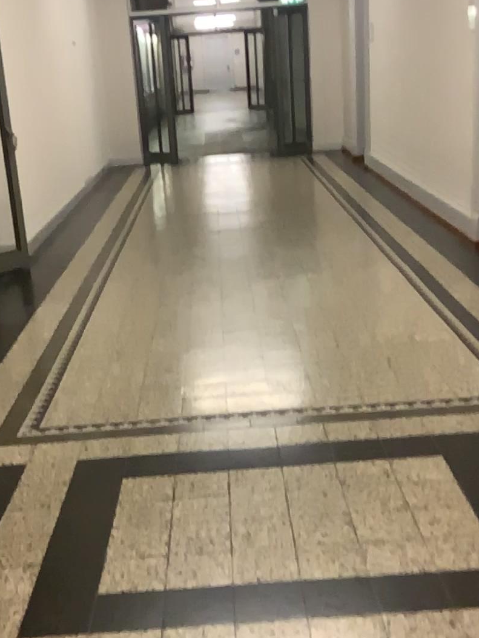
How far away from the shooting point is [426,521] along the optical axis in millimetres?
3207

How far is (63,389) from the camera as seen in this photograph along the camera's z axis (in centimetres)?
473

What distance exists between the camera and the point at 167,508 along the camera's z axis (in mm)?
3405

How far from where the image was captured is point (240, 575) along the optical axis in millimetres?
2928

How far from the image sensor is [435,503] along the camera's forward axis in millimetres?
3329

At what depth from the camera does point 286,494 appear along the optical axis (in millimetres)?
3471

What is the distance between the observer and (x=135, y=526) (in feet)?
10.7

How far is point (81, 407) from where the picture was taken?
446cm
